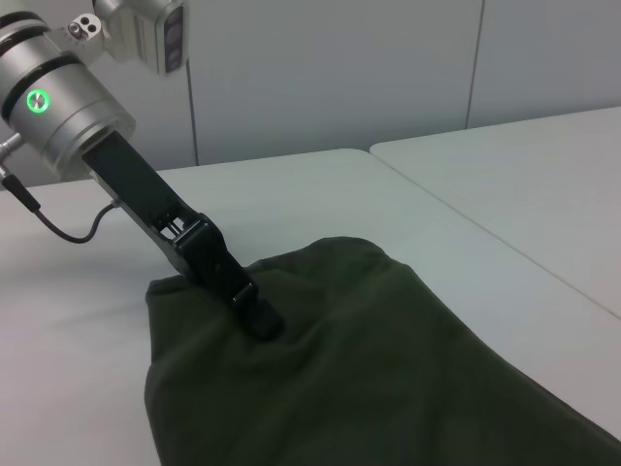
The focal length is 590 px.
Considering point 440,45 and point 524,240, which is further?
point 440,45

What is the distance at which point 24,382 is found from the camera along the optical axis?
38.2cm

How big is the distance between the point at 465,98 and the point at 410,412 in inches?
24.57

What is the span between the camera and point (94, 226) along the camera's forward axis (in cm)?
57.3

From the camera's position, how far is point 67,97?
33.2cm

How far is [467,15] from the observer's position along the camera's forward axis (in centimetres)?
80.5

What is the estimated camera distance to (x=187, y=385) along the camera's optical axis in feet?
1.19

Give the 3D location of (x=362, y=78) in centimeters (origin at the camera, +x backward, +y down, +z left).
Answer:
(-79.6, -21.1, -6.2)

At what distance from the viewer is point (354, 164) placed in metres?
0.74

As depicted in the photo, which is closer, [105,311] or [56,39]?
[56,39]

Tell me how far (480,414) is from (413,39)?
57.7 cm

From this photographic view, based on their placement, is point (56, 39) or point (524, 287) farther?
point (524, 287)

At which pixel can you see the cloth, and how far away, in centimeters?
[309, 374], 37.4 centimeters

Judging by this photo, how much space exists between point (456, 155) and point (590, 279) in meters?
0.31

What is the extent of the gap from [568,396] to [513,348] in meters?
0.05

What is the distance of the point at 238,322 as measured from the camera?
39.9 cm

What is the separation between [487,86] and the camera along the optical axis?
34.38 inches

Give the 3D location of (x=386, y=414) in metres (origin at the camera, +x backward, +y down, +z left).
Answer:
(-0.349, 0.107, -0.042)
